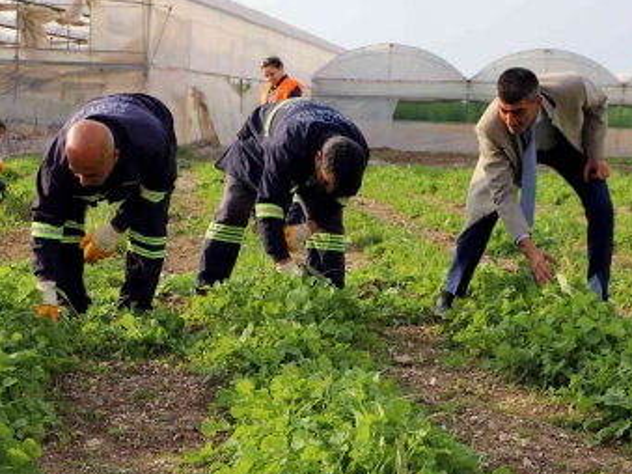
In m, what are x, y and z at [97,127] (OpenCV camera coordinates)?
(-0.95, -0.48, 4.35)

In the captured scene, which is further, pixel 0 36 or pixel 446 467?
pixel 0 36

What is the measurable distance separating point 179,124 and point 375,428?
48.0 feet

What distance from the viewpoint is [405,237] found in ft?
28.3

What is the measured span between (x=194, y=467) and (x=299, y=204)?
2.70 meters

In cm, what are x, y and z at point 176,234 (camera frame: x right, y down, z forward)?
(-123, -2, 877)

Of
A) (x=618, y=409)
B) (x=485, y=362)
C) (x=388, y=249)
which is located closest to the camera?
(x=618, y=409)

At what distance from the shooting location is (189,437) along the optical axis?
3839 millimetres

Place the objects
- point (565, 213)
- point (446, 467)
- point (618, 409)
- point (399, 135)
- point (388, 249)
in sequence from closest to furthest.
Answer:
point (446, 467), point (618, 409), point (388, 249), point (565, 213), point (399, 135)

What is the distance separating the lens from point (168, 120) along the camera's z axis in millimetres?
5209

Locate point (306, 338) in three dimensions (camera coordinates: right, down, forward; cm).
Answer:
(-4, 44, 433)

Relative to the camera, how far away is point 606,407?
160 inches

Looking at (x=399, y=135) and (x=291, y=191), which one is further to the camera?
(x=399, y=135)

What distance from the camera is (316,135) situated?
16.0ft

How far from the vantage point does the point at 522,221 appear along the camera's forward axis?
5191 mm

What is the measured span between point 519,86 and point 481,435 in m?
1.81

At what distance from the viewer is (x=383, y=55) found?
21808 mm

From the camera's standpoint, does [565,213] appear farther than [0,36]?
No

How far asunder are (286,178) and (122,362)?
121 cm

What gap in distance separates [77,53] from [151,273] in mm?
11951

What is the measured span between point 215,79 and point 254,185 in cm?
1384

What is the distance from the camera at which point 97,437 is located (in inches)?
151

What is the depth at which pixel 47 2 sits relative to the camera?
17.6 meters
